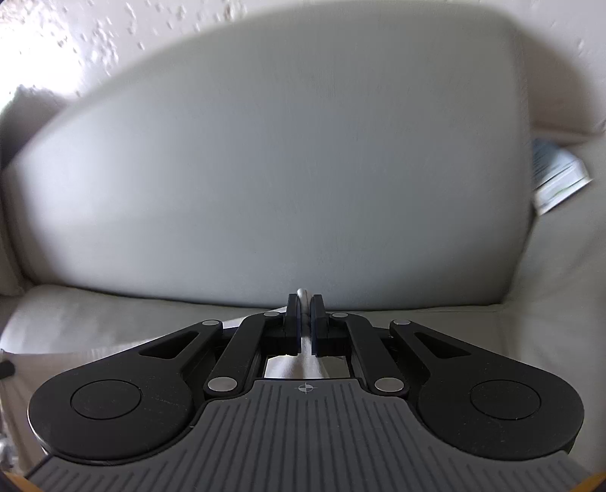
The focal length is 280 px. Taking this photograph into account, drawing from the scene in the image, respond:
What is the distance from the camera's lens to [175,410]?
0.046 meters

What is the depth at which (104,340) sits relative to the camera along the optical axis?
0.247 metres

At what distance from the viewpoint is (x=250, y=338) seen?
8.0cm

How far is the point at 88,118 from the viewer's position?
20.3 centimetres

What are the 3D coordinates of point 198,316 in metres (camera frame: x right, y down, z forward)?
(-0.107, 0.071, 0.249)

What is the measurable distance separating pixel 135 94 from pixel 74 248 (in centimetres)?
23.9

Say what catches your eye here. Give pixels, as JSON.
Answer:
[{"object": "paper booklet", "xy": [557, 178]}, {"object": "little white cloth", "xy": [303, 293]}]

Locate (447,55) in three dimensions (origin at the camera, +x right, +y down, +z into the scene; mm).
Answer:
(82, -112, 127)

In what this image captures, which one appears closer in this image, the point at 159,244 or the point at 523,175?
the point at 523,175

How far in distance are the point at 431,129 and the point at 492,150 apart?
0.044m

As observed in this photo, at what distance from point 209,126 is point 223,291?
0.145m

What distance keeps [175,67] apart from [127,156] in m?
0.092

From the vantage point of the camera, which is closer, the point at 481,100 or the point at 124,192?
the point at 481,100

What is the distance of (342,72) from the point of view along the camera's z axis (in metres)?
0.147

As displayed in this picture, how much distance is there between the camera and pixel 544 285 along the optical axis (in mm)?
164

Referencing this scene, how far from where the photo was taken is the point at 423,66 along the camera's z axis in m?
0.134

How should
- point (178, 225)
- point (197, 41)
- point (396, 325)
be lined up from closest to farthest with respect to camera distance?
point (396, 325) → point (197, 41) → point (178, 225)

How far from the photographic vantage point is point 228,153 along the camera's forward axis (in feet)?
0.606
